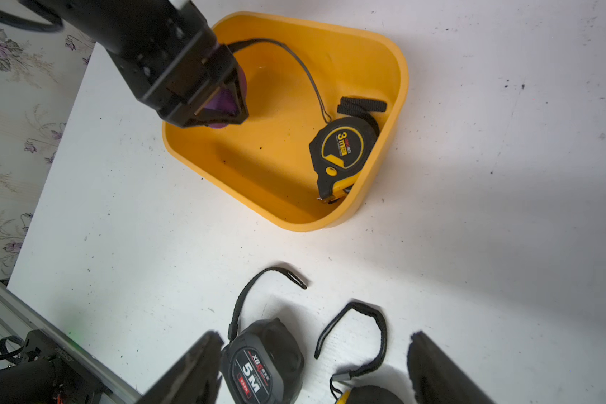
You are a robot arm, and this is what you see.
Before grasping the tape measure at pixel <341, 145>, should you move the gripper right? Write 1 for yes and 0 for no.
1
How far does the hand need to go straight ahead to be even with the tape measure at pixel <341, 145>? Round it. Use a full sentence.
Along the gripper's pointing direction, the tape measure at pixel <341, 145> lies ahead of the fingertips by 6 in.
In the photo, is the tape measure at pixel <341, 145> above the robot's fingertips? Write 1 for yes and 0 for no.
1.
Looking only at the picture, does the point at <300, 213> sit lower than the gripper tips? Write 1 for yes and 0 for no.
0.
